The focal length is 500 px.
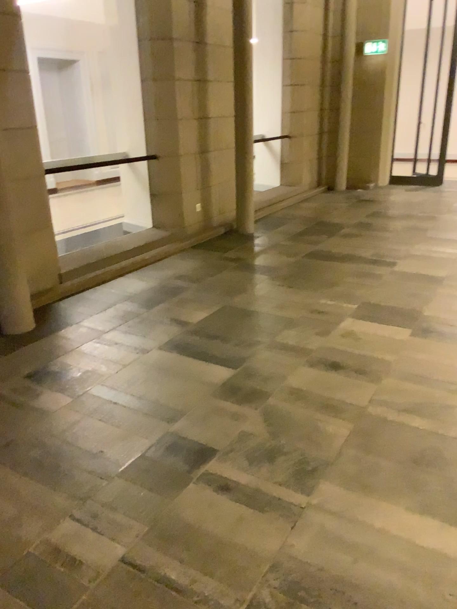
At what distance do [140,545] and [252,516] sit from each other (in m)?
0.42

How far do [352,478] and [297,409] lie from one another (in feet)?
1.79

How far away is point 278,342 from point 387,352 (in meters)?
0.68

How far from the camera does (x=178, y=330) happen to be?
11.4 ft

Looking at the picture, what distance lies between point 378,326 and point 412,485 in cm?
158

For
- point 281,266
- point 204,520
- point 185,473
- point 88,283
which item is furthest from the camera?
point 281,266

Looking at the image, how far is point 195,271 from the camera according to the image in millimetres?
4715

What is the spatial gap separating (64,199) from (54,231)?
31 cm

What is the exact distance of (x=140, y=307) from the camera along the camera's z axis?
3.89 meters

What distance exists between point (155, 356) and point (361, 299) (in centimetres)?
174

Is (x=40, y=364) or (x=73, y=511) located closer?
(x=73, y=511)

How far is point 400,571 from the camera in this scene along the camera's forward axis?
65.0 inches

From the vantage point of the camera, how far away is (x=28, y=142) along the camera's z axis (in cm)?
338

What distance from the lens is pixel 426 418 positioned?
2.44 m

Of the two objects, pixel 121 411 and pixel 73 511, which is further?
pixel 121 411

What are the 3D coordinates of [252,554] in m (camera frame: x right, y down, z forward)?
(0.08, 0.88, 1.72)

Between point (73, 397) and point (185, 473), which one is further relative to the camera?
point (73, 397)

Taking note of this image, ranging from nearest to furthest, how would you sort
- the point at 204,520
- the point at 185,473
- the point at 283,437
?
the point at 204,520 → the point at 185,473 → the point at 283,437

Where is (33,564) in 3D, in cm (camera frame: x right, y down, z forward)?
(-66, 90, 171)

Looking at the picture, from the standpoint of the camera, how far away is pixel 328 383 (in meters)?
2.80

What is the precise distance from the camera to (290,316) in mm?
3674

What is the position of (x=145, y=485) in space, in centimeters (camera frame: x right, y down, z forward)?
(-33, 76, 205)

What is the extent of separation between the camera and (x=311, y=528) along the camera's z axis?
71.7 inches
